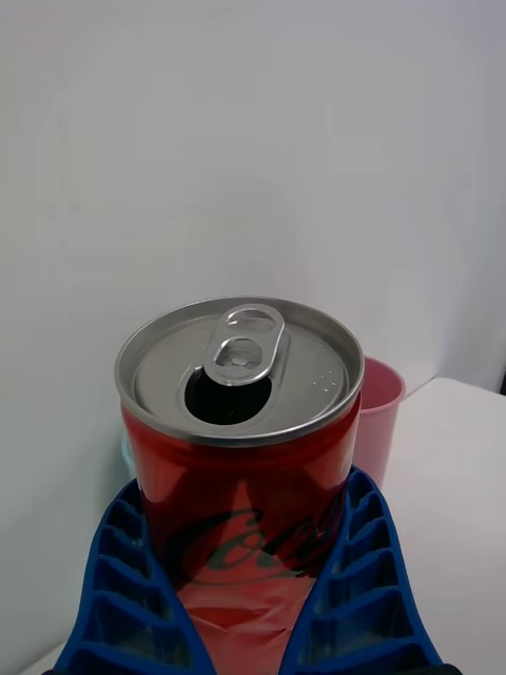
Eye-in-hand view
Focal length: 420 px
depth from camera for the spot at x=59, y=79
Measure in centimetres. About 27.6 centimetres
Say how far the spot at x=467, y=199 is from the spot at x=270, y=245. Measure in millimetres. About 557 millimetres
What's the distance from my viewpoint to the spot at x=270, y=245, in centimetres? About 46.4 centimetres
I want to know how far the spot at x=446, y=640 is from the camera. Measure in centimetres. About 41.5 centimetres
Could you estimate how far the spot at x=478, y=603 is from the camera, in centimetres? About 45.2 centimetres
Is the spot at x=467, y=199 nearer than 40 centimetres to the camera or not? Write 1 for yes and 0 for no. 0
